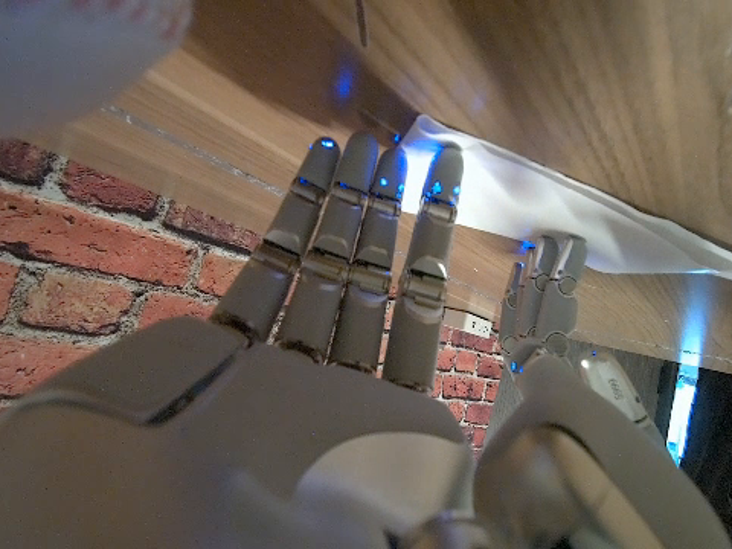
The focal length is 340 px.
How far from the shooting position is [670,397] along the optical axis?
60.99 inches

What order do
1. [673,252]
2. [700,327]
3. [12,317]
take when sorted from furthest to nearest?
[12,317], [700,327], [673,252]

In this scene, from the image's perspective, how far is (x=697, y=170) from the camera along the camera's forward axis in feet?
0.35

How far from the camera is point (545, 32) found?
0.08 meters

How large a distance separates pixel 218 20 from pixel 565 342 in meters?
0.20

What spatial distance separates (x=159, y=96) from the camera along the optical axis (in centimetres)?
18.3

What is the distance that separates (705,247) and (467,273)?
9.30 inches

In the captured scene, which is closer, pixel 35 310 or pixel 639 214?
pixel 639 214

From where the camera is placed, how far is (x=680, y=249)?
15.4 cm

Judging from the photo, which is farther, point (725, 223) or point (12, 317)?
point (12, 317)

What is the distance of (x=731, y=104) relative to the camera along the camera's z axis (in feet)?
0.26

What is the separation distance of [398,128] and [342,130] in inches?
1.18

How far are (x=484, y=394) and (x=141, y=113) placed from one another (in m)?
1.08

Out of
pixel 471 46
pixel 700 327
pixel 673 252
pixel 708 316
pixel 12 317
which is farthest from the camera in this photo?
pixel 12 317

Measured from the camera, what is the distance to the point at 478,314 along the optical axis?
0.85 m

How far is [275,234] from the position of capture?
111 millimetres

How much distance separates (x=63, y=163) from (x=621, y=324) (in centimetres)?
68.8

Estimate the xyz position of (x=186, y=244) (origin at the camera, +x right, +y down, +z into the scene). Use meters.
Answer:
(-0.245, -0.037, 0.495)

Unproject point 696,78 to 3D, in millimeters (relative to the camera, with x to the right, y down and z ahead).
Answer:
(81, -44, 78)

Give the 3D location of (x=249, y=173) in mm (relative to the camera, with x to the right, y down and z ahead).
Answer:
(-84, -69, 261)

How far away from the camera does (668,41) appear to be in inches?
2.83

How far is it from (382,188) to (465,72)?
1.73 inches

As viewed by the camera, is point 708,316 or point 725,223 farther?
point 708,316
